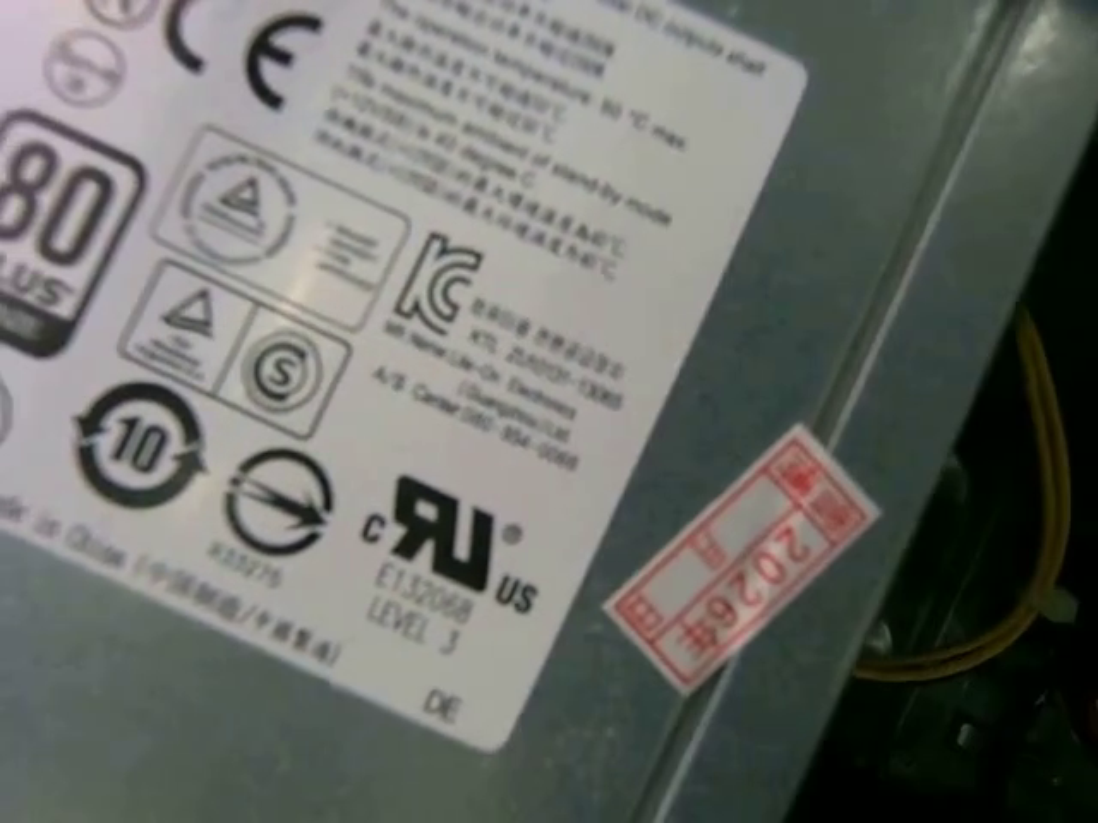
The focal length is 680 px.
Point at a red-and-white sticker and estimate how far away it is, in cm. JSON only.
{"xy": [786, 518], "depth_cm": 3.8}
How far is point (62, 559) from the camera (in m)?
0.037
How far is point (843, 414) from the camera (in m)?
0.038
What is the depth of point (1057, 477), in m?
0.106
